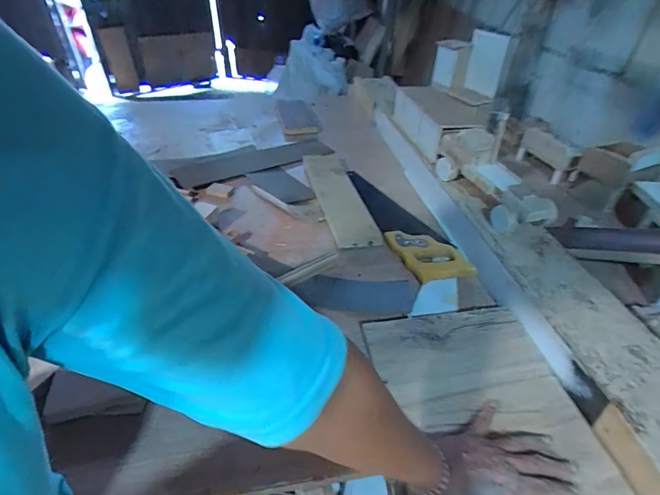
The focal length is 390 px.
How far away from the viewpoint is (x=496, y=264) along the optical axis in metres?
0.608

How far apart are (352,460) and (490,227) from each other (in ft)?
1.713

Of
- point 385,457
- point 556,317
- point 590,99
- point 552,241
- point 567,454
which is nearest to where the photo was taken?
point 385,457

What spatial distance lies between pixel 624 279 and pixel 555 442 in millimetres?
376

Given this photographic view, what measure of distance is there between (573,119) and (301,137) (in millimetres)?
807

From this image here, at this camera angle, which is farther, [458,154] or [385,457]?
[458,154]

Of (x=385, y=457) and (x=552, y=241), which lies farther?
(x=552, y=241)

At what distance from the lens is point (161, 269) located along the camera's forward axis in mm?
152

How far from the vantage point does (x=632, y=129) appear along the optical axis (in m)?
1.006

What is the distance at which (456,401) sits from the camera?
0.465m

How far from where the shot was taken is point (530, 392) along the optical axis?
1.551 ft

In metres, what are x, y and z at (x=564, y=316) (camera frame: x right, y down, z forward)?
(0.306, 0.090, 0.504)

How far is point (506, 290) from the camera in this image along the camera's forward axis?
0.587 meters

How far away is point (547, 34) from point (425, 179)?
0.768 metres

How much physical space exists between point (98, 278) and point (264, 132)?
1087 mm

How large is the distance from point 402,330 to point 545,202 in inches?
12.20

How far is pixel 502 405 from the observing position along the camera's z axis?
0.458 meters

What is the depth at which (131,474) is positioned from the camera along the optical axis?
40.3 centimetres

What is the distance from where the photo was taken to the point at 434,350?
1.710 feet

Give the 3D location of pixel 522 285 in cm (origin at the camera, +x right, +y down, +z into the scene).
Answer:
(27.6, 5.5, 55.3)

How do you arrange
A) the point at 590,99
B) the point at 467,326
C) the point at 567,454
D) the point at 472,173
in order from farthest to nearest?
the point at 590,99
the point at 472,173
the point at 467,326
the point at 567,454

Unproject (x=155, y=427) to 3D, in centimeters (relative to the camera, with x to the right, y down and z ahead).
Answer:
(-20.1, 20.8, 44.6)
